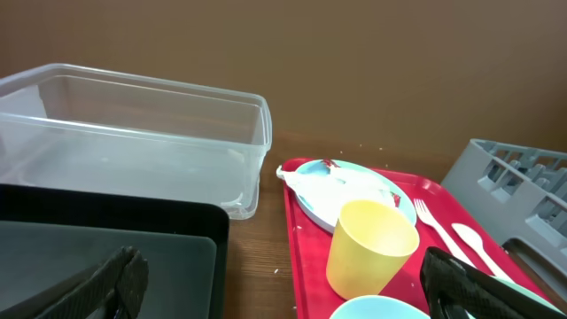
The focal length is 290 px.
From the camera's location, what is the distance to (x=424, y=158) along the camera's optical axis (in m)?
0.65

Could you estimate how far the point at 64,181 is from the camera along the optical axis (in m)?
0.33

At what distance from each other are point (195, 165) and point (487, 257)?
0.40m

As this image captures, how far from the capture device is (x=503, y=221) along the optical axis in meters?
0.42

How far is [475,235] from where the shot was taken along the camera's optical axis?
16.39 inches

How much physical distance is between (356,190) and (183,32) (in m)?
0.42

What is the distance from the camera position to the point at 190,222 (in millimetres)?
311

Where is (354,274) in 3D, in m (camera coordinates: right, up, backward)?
(0.065, -0.104, -0.261)

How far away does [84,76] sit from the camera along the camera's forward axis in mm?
423

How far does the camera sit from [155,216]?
11.96 inches

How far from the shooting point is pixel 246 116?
47.1 cm

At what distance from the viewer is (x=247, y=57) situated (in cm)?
55.0

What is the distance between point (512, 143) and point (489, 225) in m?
0.36

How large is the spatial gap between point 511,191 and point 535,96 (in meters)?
0.34

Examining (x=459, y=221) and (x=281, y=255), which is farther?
(x=459, y=221)

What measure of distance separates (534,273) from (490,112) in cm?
38.4

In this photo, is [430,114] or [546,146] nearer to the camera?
[430,114]

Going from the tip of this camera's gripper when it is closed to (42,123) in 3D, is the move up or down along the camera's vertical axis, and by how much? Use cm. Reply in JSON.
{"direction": "up", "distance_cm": 6.9}

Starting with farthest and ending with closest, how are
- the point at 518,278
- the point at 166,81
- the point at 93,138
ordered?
the point at 166,81 > the point at 518,278 > the point at 93,138

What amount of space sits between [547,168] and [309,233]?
0.53 metres

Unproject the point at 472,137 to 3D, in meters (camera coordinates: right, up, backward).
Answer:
(0.440, 0.053, -0.665)

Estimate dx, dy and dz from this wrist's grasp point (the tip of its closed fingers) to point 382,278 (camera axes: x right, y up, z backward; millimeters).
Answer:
(90, -73, -163)

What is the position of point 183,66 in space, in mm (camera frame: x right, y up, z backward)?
(-193, 180, -552)

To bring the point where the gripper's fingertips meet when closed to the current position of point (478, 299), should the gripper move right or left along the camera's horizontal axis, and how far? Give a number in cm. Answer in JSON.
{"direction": "right", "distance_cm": 4.7}

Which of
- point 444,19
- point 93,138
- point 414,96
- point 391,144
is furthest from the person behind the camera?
point 391,144

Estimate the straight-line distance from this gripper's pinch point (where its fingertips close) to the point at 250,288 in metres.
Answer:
0.21

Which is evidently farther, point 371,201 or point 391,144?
point 391,144
